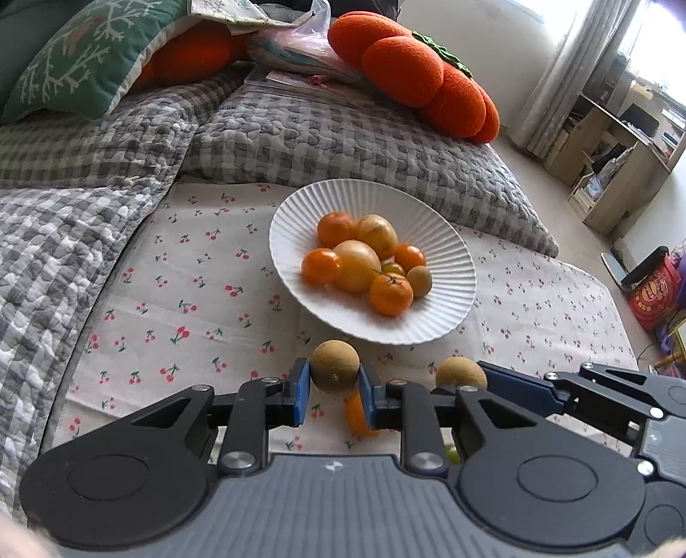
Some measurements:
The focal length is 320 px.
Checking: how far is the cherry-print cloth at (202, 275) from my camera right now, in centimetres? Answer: 29 centimetres
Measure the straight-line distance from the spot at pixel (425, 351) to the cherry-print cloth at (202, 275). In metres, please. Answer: 0.23 metres
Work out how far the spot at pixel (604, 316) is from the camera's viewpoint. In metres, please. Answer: 0.41 metres
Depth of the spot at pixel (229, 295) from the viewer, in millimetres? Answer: 282 millimetres
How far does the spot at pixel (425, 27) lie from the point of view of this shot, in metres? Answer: 1.50 metres
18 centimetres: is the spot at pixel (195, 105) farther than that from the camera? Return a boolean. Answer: true
